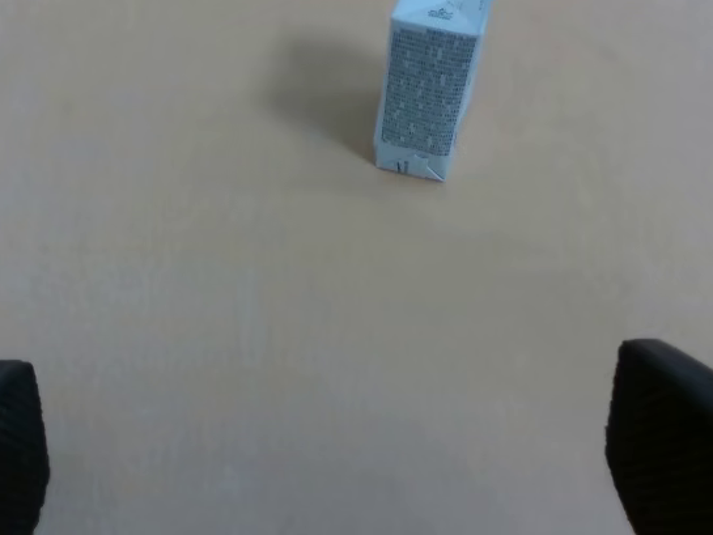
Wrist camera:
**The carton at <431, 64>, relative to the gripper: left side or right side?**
Right.

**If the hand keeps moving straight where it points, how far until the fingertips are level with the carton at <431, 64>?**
10.6 in.

